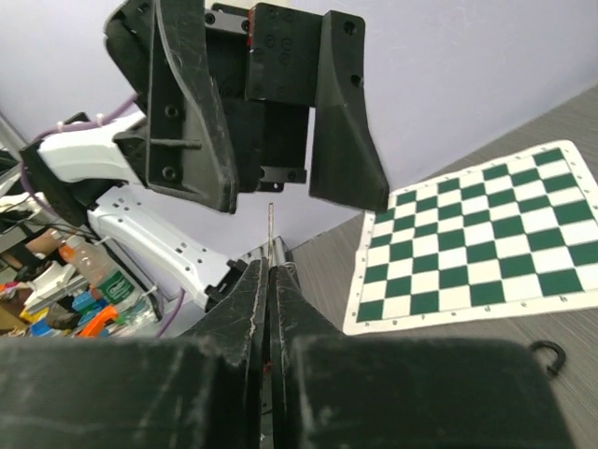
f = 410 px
**I'm trying to figure out if point 512,309 or point 99,317 is closer to the camera. Which?**
Point 512,309.

**Which is the far one, point 130,346 or point 585,384?**
Point 585,384.

**Let me know the depth of point 399,396. Give it in inches.**
Approximately 1.3 inches.

**From where this photo was taken, how far away is point 416,150 in inches?**
Approximately 32.1 inches.

**distance camera point 44,214
Give it in inches.**
Approximately 28.8 inches.

**Please estimate how far point 44,214 lies from point 512,309. Give it in inches.**
Approximately 30.5 inches.

**What's the as-the-crow-flies distance from point 585,384 to point 399,396 in inches?**
Approximately 17.2 inches.

**Point 99,317 from point 130,346, distance in inches?**
Approximately 37.3 inches.

